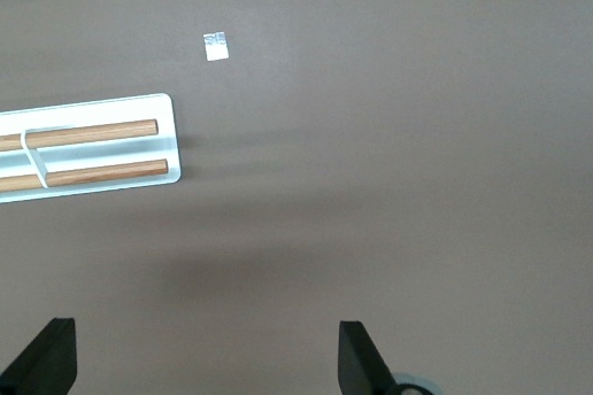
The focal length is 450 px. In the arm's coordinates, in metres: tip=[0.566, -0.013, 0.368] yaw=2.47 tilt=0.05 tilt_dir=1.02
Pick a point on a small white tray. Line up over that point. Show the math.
Small white tray: at (149, 107)
Where the gripper would land: (226, 170)
Error right in the image ≈ -0.088 m
Error up in the image ≈ 0.079 m
Image right, in the arm's axes = (cos(yaw), sin(yaw)) = (cos(2.47), sin(2.47)) = (-0.783, 0.622)
Image up, in the arm's axes = (-sin(yaw), cos(yaw)) = (-0.622, -0.783)
Move = error right × image right + error up × image up = -0.088 × (-0.783, 0.622) + 0.079 × (-0.622, -0.783) = (0.020, -0.117) m
Target = tip + move = (0.566, -0.013) + (0.020, -0.117) = (0.586, -0.130) m
Distance to move = √(0.020² + (-0.117)²) = 0.119 m
Lined up to begin with (within 0.02 m)? 0.119 ≥ 0.02, so no
